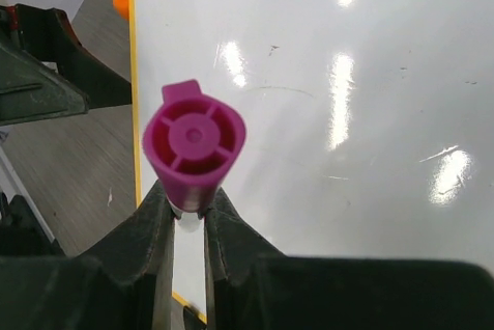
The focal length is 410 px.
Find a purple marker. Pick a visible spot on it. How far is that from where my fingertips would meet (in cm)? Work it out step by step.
Where the fingertips would meet: pixel (189, 191), depth ≈ 14.9 cm
Purple marker: pixel (194, 135), depth ≈ 7.0 cm
Forward = object depth - fingertip depth = 7.0 - 14.9 = -7.9 cm
Right of the fingertips ≈ 0.2 cm
Down from the fingertips ≈ -1.9 cm
Distance = √(forward² + right² + down²) = √((-7.9)² + 0.2² + (-1.9)²) = 8.1 cm
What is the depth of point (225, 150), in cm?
7.0
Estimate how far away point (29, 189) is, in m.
0.615
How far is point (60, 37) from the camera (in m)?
0.384
